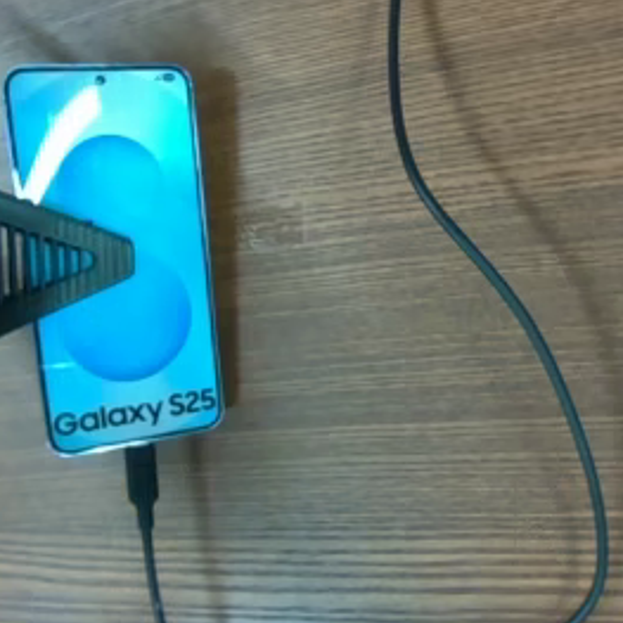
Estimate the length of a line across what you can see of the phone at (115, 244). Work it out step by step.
Real span ≈ 14.4 cm
Endpoints: (96, 68), (137, 442)
Apparent span = sqrt((137 - 96)^2 + (442 - 68)^2) = 376 px
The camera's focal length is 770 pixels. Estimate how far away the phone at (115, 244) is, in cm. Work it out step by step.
Distance = focal length * real span / apparent span = 770 * 14.4 / 376 = 29.5 cm
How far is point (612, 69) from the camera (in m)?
0.273
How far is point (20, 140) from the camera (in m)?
0.284
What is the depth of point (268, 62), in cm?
31.2
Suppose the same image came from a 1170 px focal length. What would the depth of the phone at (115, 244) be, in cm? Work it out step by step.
Distance = focal length * real span / apparent span = 1170 * 14.4 / 376 = 44.8 cm
